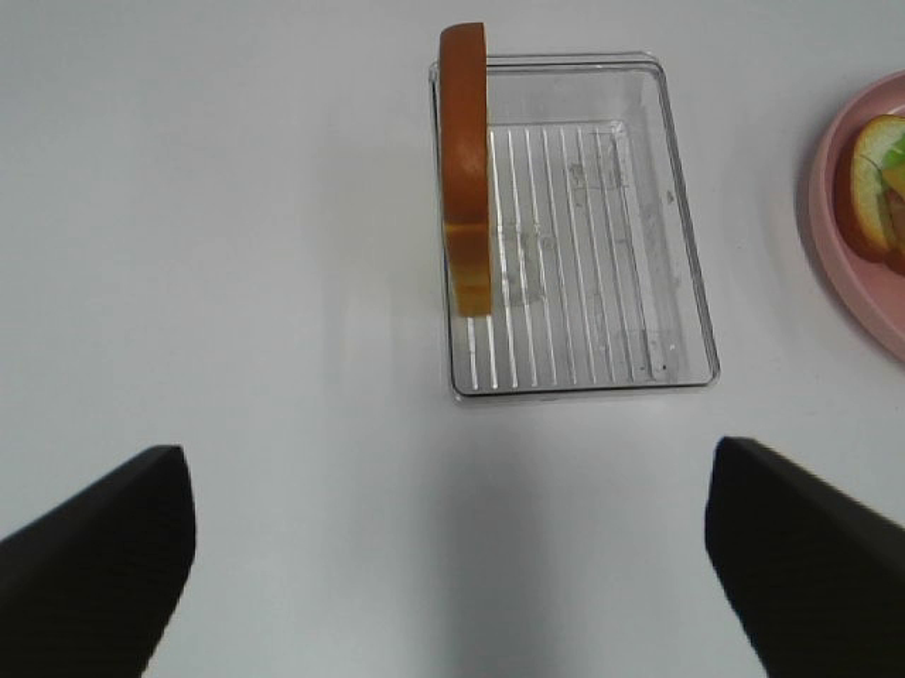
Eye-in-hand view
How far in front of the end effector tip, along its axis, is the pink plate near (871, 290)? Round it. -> roughly 11 inches
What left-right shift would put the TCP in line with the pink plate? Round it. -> right by 10 inches
